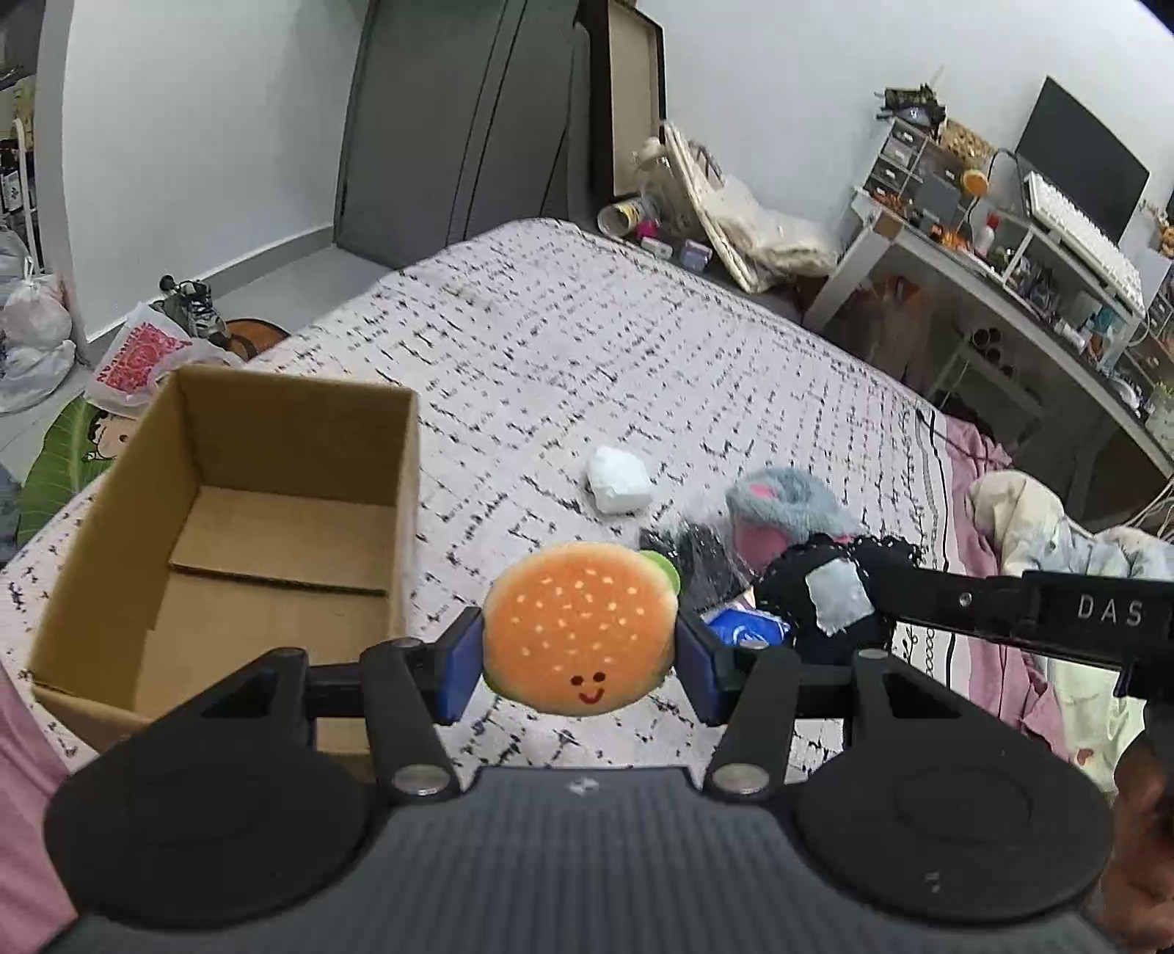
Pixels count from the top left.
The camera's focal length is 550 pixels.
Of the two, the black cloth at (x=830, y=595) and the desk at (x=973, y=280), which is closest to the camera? the black cloth
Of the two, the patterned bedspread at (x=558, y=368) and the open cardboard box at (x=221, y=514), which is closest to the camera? the open cardboard box
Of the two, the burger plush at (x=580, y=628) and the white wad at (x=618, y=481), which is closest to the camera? the burger plush
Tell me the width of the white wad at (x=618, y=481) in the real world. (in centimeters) 4 centimeters
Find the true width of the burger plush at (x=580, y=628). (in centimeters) 5 centimeters
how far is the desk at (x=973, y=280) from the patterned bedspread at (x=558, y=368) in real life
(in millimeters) 641 millimeters
